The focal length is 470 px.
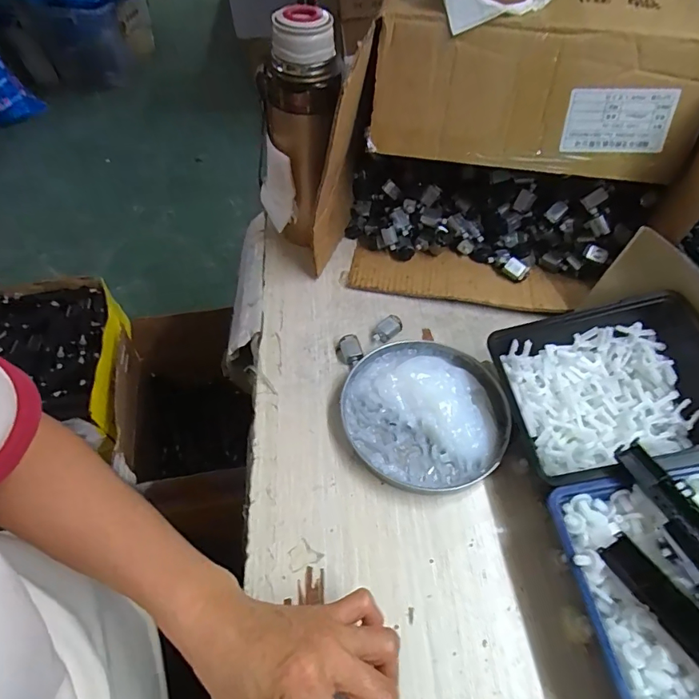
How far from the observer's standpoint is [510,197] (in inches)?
19.78

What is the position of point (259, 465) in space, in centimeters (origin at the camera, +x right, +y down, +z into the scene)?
(-7.4, 9.6, 38.6)

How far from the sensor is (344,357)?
0.442 metres

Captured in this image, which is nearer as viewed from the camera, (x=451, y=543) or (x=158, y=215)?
(x=451, y=543)

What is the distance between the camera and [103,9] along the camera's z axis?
2.061 meters

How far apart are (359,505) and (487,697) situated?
14.6 cm

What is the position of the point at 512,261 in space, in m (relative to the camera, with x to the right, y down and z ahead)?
(0.175, -0.094, 0.501)

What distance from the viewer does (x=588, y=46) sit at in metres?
0.382

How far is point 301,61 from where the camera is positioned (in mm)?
386

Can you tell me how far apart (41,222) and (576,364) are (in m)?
1.863

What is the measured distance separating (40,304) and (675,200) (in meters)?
0.940

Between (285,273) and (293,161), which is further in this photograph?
(285,273)

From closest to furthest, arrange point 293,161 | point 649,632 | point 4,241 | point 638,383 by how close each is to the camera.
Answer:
point 649,632 → point 638,383 → point 293,161 → point 4,241

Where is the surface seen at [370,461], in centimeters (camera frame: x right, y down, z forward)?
(1.8, 9.3, 38.7)

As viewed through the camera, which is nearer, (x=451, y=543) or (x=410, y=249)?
(x=451, y=543)

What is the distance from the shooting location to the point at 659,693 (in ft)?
0.870

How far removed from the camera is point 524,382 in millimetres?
406

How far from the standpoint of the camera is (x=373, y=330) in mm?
464

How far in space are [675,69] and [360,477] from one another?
0.426 m

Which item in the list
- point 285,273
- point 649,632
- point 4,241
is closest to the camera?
point 649,632

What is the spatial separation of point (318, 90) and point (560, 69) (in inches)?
8.07

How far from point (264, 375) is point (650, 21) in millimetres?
447

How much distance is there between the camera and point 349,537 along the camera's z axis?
354mm
